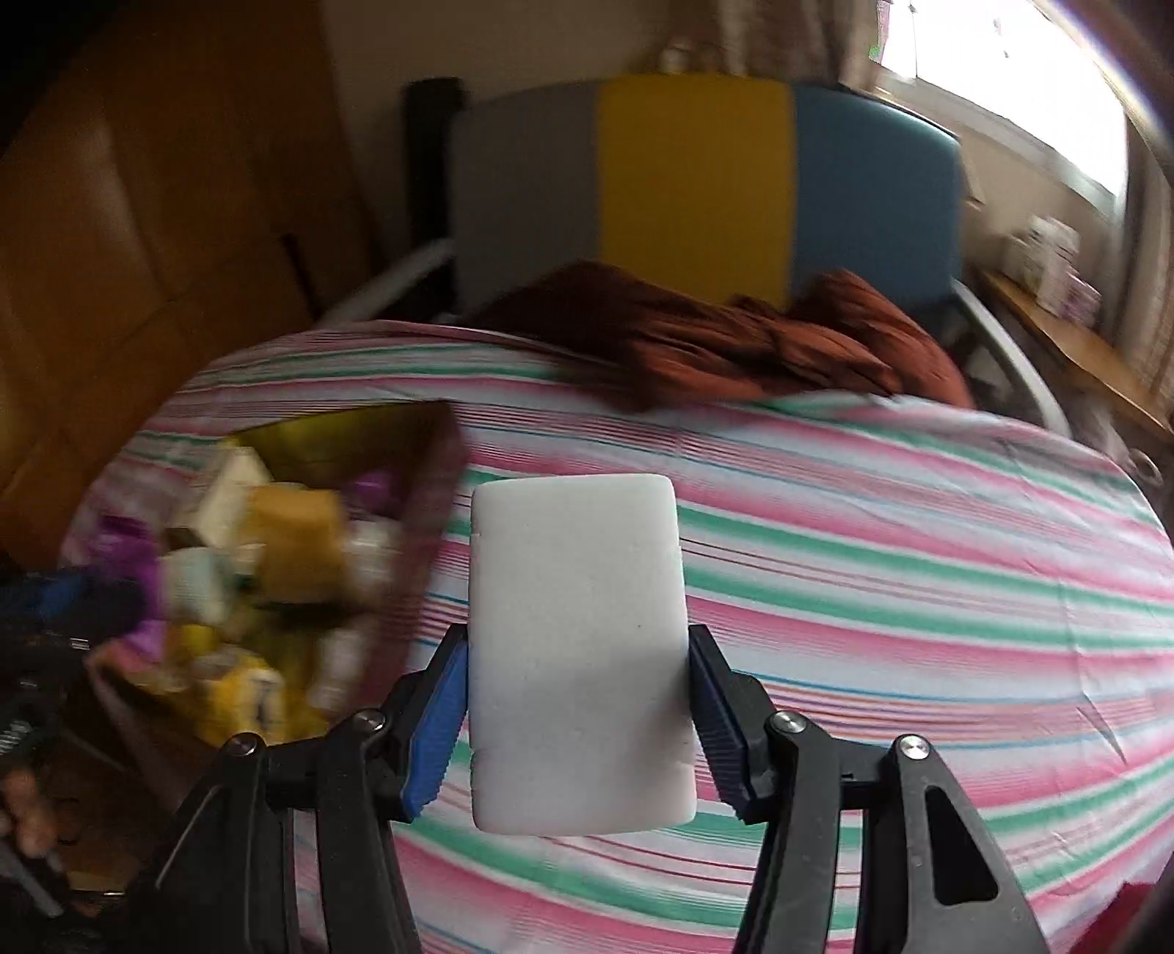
> I'd like to know the width of the white block. Tell me briefly.
The breadth of the white block is about 54 mm.
> Please estimate how far the brown cloth at (670,349) lies from the white block at (580,726). Answer in a sentence.
The direct distance between the brown cloth at (670,349) and the white block at (580,726) works out to 313 mm.
> Depth estimate for the brown cloth, please. Answer in a sentence.
The distance between the camera and the brown cloth comes out to 342 mm.
> Say the depth of the white block. Tell me briefly.
The white block sits 100 mm from the camera.
